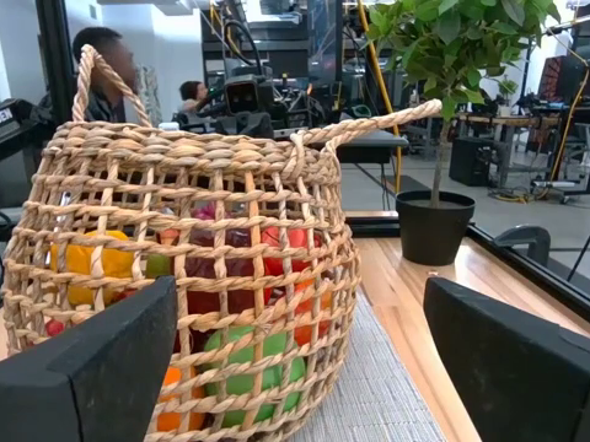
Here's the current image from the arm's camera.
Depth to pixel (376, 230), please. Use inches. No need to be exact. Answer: 30 inches.
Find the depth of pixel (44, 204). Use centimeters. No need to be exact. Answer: 26 centimeters.
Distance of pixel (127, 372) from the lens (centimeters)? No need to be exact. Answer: 7 centimeters.
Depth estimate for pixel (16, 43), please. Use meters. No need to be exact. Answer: 3.98 meters.
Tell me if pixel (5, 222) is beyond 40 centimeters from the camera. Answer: Yes.
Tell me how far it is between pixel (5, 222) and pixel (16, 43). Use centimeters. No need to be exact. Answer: 443 centimeters.
